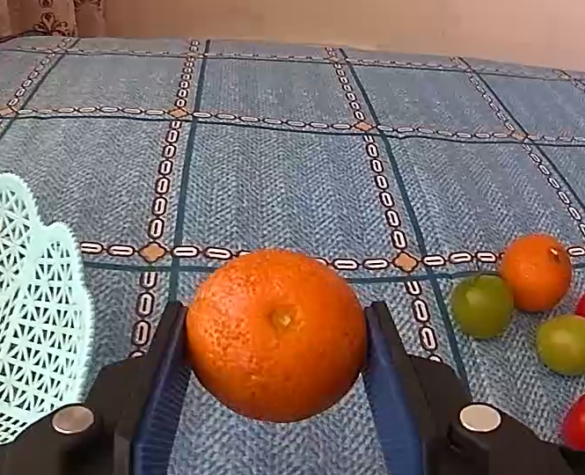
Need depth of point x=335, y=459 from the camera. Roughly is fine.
8 inches
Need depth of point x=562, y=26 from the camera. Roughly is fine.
43 inches
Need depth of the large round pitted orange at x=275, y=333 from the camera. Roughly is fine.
4 inches
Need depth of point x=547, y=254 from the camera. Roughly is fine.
10 inches
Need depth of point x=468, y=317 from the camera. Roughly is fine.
9 inches
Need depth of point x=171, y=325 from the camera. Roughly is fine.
4 inches
